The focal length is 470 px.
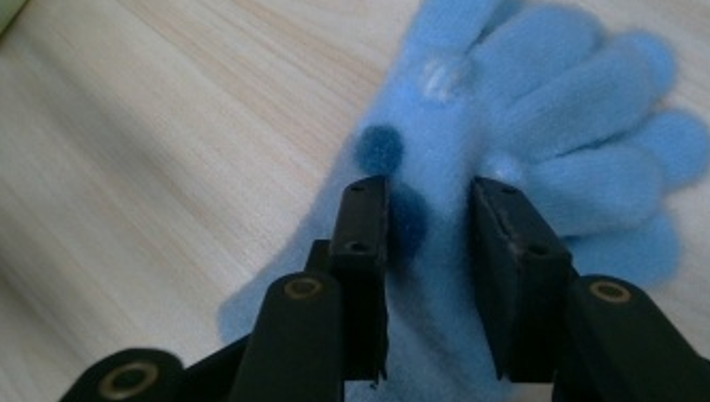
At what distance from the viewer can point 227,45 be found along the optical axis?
0.166 meters

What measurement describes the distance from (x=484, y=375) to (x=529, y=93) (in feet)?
0.198

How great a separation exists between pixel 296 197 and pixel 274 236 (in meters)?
0.014

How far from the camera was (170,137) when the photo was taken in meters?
0.170

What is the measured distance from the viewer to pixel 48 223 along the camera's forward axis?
18.3 cm

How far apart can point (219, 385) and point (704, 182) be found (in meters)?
0.126

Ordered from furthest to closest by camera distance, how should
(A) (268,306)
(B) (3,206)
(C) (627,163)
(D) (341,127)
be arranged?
(B) (3,206) → (D) (341,127) → (C) (627,163) → (A) (268,306)

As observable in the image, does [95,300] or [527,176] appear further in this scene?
[95,300]

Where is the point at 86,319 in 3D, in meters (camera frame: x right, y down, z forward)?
(-0.095, 0.042, 0.172)

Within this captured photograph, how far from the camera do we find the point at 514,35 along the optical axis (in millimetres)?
100

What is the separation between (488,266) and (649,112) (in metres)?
0.073

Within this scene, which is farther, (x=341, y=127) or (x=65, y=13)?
(x=65, y=13)

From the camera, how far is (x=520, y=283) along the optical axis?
0.069 metres

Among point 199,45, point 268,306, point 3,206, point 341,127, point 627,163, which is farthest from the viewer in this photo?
point 3,206

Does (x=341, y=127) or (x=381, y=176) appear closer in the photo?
(x=381, y=176)

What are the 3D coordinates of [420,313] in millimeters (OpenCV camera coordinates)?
(14, 23, 96)

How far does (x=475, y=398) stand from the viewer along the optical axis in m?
0.097

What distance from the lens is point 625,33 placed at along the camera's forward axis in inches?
4.92

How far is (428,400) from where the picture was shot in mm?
98

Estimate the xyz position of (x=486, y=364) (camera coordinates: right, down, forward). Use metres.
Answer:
(0.027, 0.033, 0.094)

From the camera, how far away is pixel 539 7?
0.340 ft

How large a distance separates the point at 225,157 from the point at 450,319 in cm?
10.1

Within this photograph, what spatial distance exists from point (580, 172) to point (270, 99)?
0.340ft
